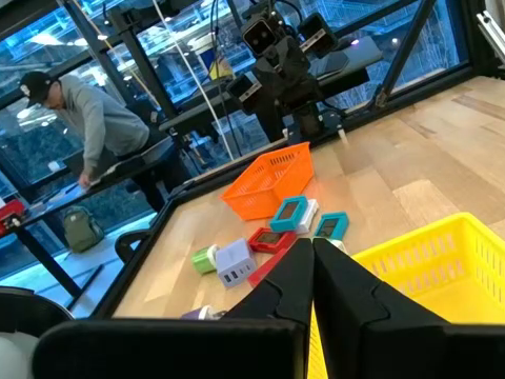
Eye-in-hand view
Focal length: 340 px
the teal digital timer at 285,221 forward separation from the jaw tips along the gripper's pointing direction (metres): 0.30
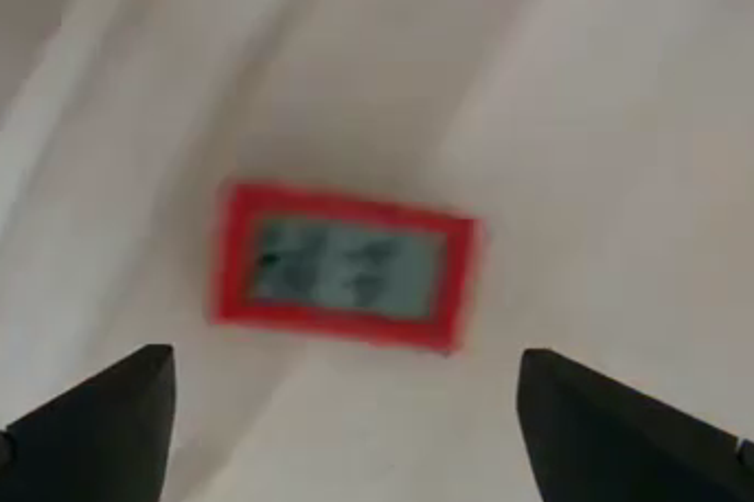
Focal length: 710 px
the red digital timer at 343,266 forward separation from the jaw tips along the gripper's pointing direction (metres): 0.06
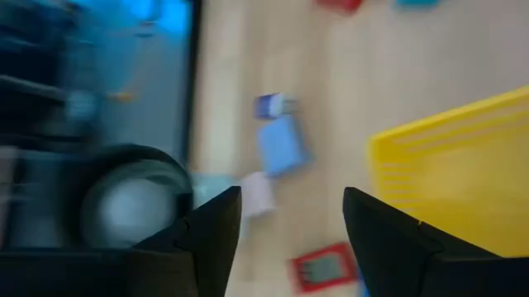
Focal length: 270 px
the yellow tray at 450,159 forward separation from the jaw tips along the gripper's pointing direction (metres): 0.10
